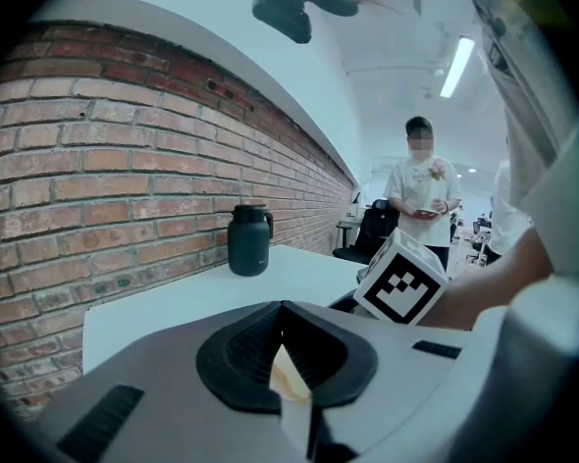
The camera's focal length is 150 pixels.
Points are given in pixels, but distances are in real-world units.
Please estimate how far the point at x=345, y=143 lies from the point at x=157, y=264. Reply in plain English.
Around 163.5 centimeters.
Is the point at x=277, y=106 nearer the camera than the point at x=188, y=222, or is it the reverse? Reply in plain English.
Closer: the point at x=188, y=222
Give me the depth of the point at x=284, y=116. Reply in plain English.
About 65.3 centimeters.
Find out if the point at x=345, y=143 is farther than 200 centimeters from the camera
No.
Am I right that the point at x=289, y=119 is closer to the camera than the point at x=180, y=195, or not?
No.
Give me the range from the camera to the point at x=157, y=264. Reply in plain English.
I'd estimate 30.3 centimeters.
